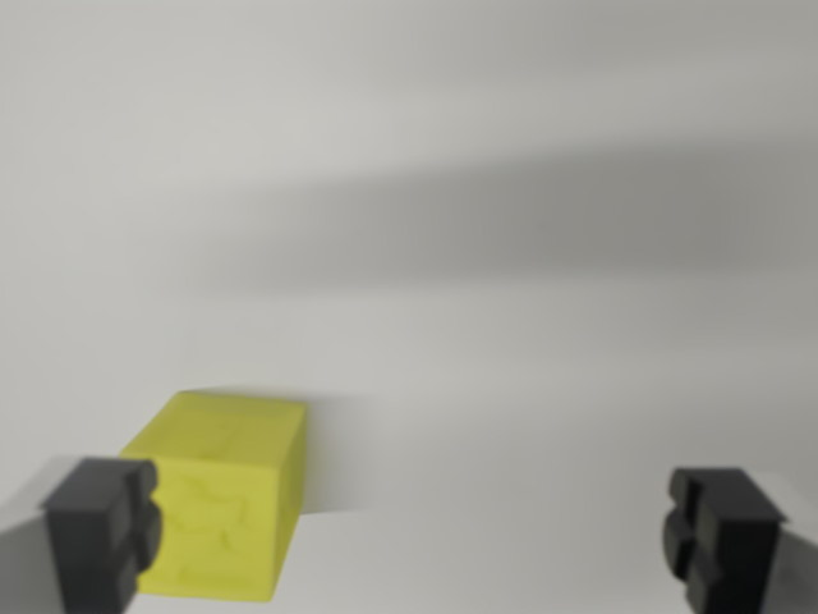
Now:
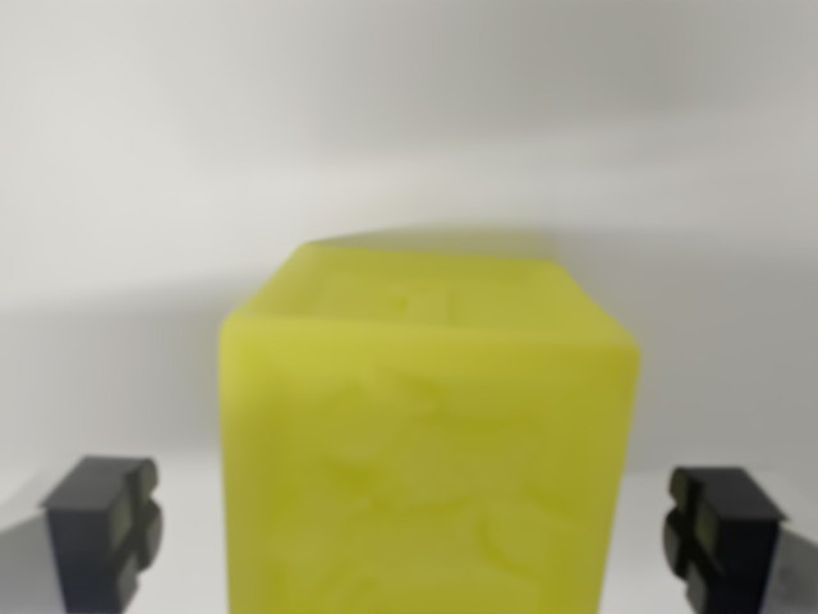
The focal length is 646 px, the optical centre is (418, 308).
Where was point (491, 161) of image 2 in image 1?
[270, 360]
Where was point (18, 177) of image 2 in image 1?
[38, 358]
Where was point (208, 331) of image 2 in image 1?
[131, 434]
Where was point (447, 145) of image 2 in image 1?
[248, 352]
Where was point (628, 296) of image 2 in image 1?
[342, 424]
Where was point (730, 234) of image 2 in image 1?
[389, 398]
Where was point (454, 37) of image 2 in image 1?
[248, 306]
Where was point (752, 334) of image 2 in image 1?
[405, 445]
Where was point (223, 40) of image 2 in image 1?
[138, 303]
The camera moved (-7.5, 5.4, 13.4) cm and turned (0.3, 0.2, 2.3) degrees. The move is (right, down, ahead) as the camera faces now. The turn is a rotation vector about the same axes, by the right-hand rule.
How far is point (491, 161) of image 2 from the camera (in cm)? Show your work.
In image 1: (270, 360)
Lens distortion: small
Without the rotation = (270, 360) rotated by (-0.3, -0.2, -2.3) degrees = (270, 369)
Shift in x = 270 - 491 = -221 px
Pixels from centre = 270 - 418 = -148 px
Depth = (focal length * move right - pixels from centre * move ahead) / shift = (646 * (-7.5) - (-148) * 13.4) / (-221) = (-4845 - (-1983.2)) / (-221) = -2861.8 / (-221) = 12.9 cm
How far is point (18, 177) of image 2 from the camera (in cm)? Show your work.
In image 1: (38, 358)
Lens distortion: small
Without the rotation = (38, 358) rotated by (-0.3, -0.2, -2.3) degrees = (37, 377)
Shift in y = 377 - 177 = 200 px
Pixels from centre = 377 - 308 = 69 px
Depth = (focal length * move down - pixels from centre * move ahead) / shift = (646 * 5.4 - 69 * 13.4) / 200 = (3488.4 - 924.6) / 200 = 2563.8 / 200 = 12.8 cm
